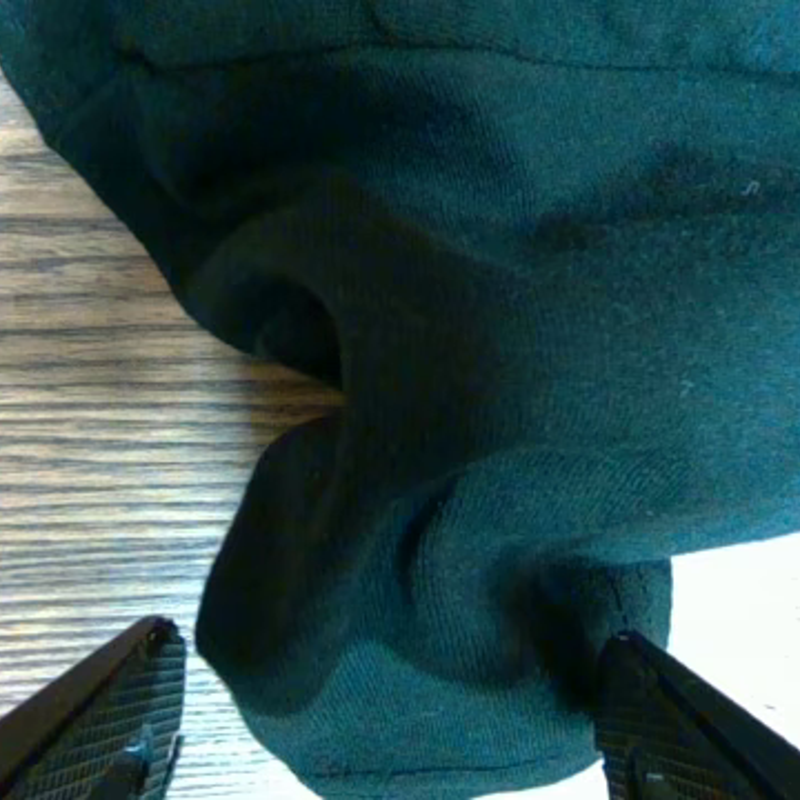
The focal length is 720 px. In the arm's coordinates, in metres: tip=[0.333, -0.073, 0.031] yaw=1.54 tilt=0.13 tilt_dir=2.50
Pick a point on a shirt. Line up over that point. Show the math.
Shirt: pixel (416, 645)
Spot straight below the gripper: (384, 649)
Gap right in the picture ≈ 0.005 m
Gap up in the picture ≈ 0.000 m
Picture right, in the arm's axes = (cos(yaw), sin(yaw)) = (cos(1.54), sin(1.54)) = (0.031, 1.000)
Picture up, in the arm's axes = (-sin(yaw), cos(yaw)) = (-1.000, 0.031)
Move = gap right × picture right + gap up × picture up = 0.005 × (0.031, 1.000) + 0.000 × (-1.000, 0.031) = (0.000, 0.005) m
Goal = tip + move = (0.333, -0.073) + (0.000, 0.005) = (0.333, -0.068) m
Length of the move = √(0.000² + 0.005²) = 0.005 m
Lined up before the move (within 0.02 m)? 0.005 < 0.02, so yes
